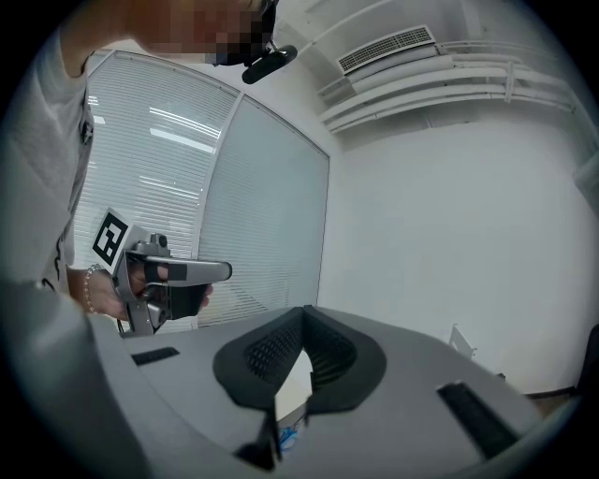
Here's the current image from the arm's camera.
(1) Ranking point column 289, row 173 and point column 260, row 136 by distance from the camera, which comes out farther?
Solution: Point column 289, row 173.
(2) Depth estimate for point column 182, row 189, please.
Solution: 59.1 centimetres.
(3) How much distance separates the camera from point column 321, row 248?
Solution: 141.1 centimetres.
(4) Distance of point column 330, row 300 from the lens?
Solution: 144.1 centimetres.
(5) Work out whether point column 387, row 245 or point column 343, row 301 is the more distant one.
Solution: Point column 343, row 301.
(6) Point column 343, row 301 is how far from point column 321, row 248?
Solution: 59.6 centimetres.
